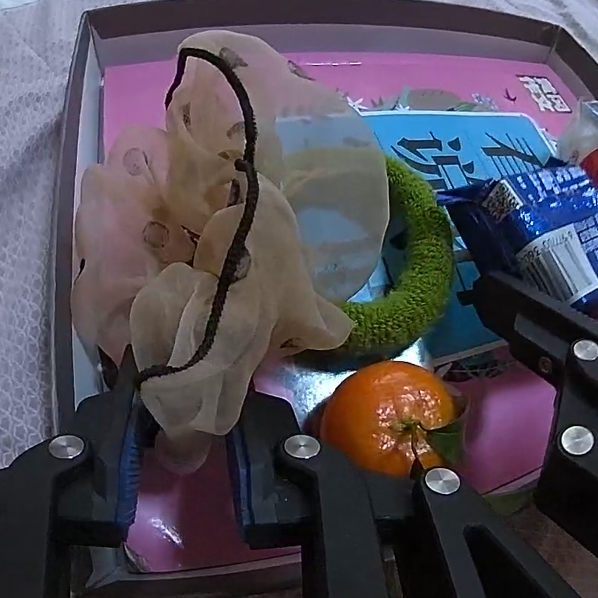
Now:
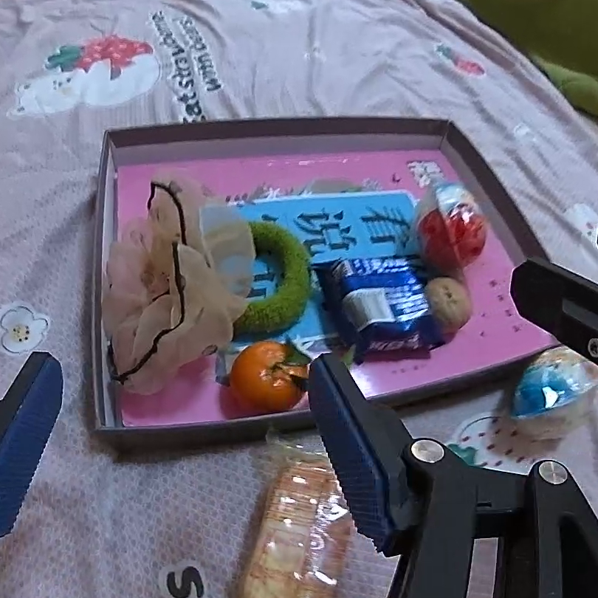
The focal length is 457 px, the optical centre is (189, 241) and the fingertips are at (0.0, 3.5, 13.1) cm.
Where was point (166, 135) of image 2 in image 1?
[178, 16]
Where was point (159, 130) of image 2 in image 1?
[167, 6]
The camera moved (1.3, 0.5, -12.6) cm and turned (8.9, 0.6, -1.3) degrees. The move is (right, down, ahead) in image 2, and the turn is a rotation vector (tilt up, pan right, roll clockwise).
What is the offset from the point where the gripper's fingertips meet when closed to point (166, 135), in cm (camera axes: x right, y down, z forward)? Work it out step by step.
Match in image 1: (178, 16)
Lens distortion: too large to triangulate
Depth by eye ≈ 34.1 cm
Right of the camera ≈ -1.8 cm
Down from the camera ≈ -8.1 cm
From the fingertips = (right, down, depth) - fingertips = (-1.8, -8.1, 34.1) - (0.0, 3.5, 13.1) = (-1.8, -11.6, 21.0) cm
Is that point where the fingertips would close? no
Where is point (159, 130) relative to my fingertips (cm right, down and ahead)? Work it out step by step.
Match in image 1: (167, 6)
Lens distortion: too large to triangulate
Depth by eye ≈ 33.7 cm
Right of the camera ≈ -2.3 cm
Down from the camera ≈ -8.4 cm
From the fingertips = (right, down, depth) - fingertips = (-2.3, -8.4, 33.7) - (0.0, 3.5, 13.1) = (-2.3, -11.9, 20.6) cm
Is that point where the fingertips would close? no
